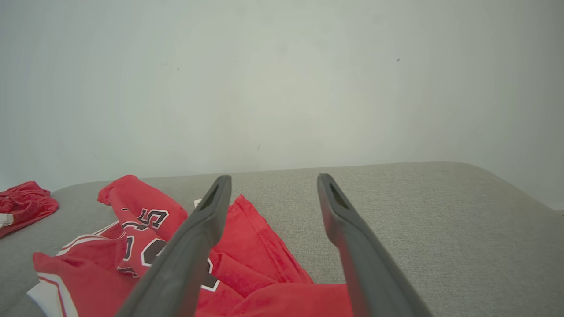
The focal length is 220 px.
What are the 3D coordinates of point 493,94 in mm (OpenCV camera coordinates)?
(526, -200, 516)

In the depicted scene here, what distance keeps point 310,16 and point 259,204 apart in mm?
461

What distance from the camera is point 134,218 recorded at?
26.7 centimetres

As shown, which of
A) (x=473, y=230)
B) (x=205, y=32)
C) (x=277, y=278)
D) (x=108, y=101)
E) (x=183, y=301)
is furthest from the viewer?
(x=108, y=101)

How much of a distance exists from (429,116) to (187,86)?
65.9 centimetres

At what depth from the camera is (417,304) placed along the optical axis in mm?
54

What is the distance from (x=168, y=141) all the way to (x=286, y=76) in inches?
16.17

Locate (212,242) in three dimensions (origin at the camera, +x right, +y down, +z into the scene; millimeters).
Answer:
(-28, 27, 85)

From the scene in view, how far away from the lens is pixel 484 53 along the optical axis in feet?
1.595

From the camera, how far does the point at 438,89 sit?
0.528 m

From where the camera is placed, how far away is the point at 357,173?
42.3 cm

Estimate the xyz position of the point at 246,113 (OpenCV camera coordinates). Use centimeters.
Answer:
(-10.3, -17.4, 60.9)

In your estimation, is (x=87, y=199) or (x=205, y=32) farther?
(x=205, y=32)

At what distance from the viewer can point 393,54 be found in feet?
1.680

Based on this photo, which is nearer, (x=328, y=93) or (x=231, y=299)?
(x=231, y=299)

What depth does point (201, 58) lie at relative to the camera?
566 mm

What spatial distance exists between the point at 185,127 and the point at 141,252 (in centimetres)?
51.5

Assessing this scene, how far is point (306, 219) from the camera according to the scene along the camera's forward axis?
0.302 m

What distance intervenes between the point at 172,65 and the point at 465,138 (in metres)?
0.816

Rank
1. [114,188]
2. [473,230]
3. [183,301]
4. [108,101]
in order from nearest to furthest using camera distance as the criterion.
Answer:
[183,301]
[473,230]
[114,188]
[108,101]

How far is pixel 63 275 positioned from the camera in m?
0.218

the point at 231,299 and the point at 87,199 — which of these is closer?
the point at 231,299

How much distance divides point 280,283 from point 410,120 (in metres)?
0.554
